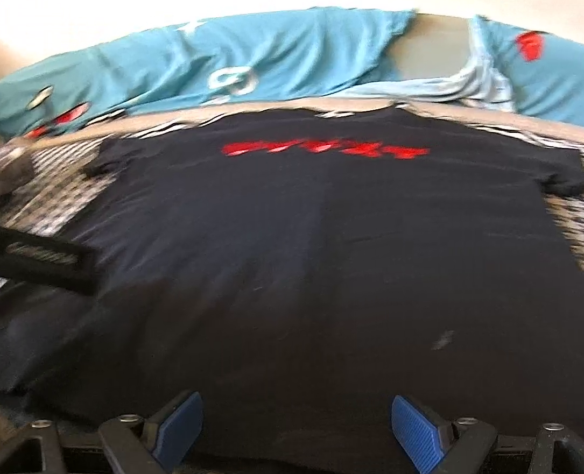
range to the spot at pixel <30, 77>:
63.8 cm
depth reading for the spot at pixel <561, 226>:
28.7 cm
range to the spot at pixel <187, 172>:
40.8 cm
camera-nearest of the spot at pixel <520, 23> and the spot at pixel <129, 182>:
the spot at pixel <129, 182>
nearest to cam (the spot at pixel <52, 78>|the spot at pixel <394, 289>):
the spot at pixel <394, 289>
